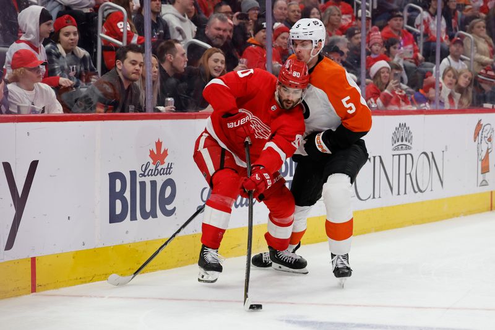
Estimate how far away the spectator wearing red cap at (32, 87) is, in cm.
778.9
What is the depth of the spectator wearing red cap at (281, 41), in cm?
1102.3
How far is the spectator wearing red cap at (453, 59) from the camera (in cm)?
1482.0
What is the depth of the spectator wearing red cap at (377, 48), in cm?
1305.5
